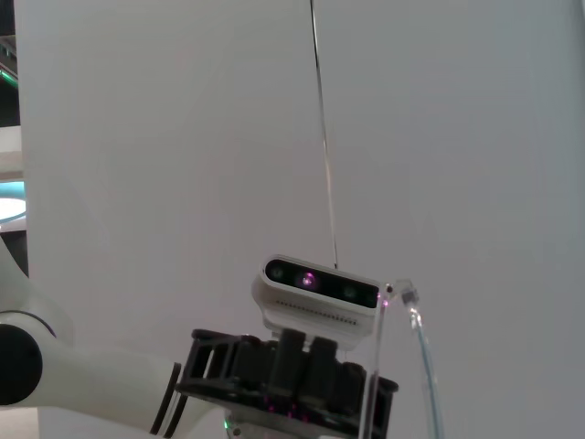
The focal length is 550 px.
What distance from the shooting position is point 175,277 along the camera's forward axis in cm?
72.3

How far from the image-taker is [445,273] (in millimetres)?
714

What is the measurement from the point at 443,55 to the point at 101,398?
594mm

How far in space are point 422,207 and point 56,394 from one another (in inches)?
19.07

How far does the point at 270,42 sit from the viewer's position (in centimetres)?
76.2

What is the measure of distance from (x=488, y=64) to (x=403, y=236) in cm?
26.1

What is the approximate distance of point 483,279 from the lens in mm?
712

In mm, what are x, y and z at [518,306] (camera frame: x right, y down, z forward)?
(279, 109, 707)

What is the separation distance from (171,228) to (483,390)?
44.7 cm

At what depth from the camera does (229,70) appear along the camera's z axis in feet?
2.492

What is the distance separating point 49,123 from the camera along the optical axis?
0.758 m

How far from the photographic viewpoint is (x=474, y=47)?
753 mm

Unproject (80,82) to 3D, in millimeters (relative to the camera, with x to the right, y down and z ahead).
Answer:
(-299, -189, 766)

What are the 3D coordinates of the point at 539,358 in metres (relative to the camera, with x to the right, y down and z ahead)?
(0.301, 0.172, 0.697)

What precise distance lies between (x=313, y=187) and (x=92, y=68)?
34.8 centimetres

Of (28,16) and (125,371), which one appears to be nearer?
(125,371)

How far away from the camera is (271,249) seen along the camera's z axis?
0.723 m

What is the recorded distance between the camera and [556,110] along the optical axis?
74.0 cm

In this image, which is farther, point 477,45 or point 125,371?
point 477,45

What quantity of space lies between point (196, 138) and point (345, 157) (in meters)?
0.201
